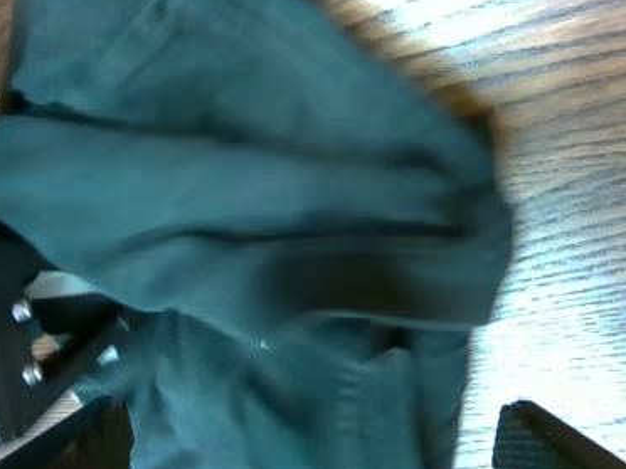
[request] what correction lines the end effector up with the garment at (217, 163)? horizontal and vertical
a: left by 3.3 cm; up by 1.4 cm b: right by 3.3 cm; up by 1.4 cm
[reply] a
[request] If I'm looking through this camera, how far away is the garment at (217, 163)?
a: 33.4 cm b: 18.6 cm
[reply] b
